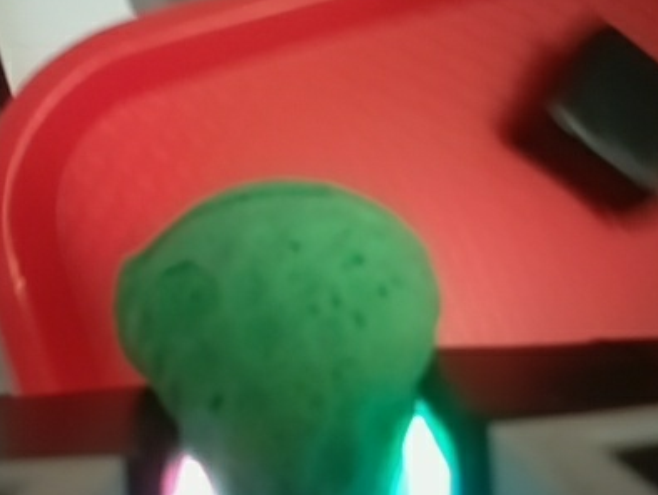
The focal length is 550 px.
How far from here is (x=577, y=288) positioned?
171 millimetres

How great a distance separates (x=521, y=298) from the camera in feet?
0.553

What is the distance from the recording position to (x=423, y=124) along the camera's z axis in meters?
0.170

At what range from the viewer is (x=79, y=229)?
15.4cm

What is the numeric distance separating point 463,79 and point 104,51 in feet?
0.353

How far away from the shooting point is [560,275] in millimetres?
171

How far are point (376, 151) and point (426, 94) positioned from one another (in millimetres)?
25

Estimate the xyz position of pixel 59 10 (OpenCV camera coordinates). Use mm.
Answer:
(-86, -76, 167)

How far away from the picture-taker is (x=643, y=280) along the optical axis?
174 millimetres

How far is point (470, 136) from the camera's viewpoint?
0.172 meters

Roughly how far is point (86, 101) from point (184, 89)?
29 mm

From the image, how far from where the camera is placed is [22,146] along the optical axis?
0.140m

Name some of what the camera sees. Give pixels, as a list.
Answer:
- green ball [283,373]

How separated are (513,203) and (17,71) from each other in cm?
16.0

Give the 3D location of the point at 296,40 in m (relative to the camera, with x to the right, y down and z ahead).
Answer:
(-0.010, -0.063, 0.165)
